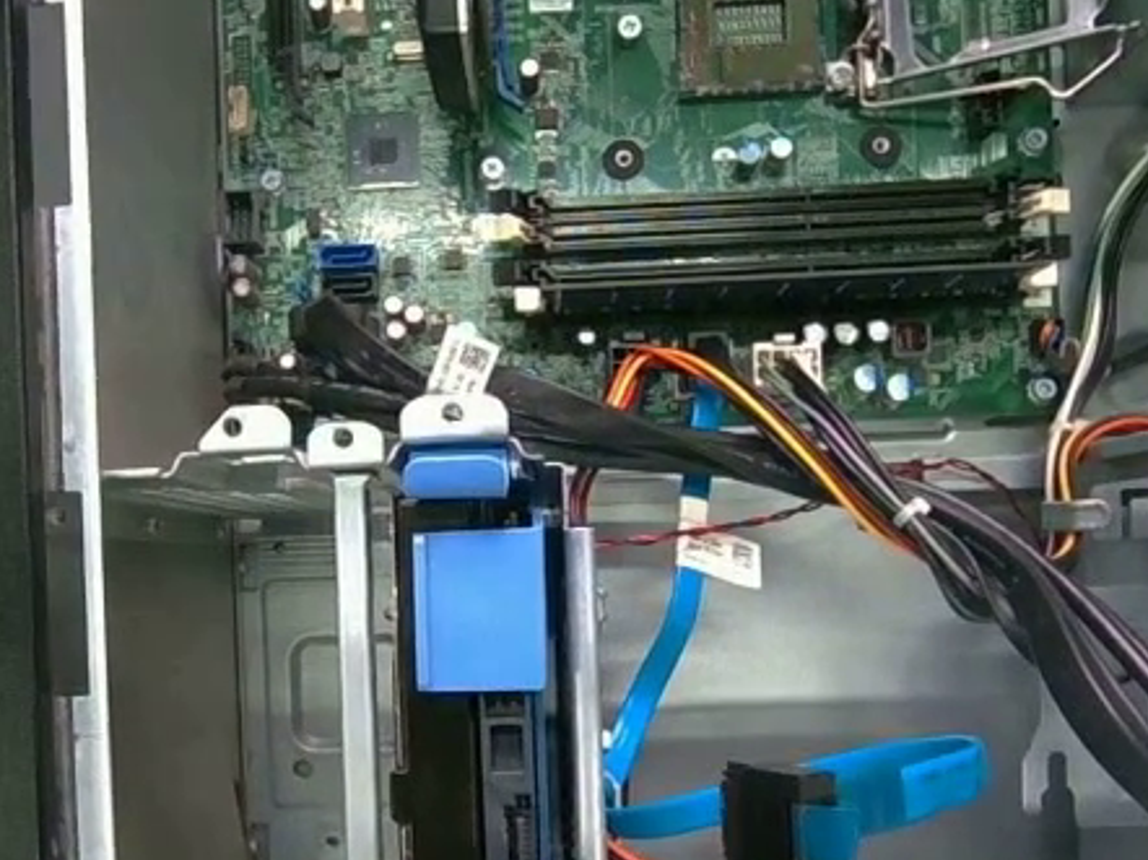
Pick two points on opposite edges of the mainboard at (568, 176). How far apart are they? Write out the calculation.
True size ≈ 24.3 cm
Opposite edges: (227, 176), (1058, 176)
Size in pixels = 1058 - 227 = 831 px
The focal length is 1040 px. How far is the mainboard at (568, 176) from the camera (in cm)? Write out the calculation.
Distance = focal length × true size / size in pixels = 1040 × 24.3 / 831 = 30.4 cm
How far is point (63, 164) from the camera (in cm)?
16.0
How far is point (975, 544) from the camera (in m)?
0.24
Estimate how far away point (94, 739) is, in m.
0.16
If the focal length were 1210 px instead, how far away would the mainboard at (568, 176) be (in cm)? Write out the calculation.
Distance = focal length × true size / size in pixels = 1210 × 24.3 / 831 = 35.4 cm
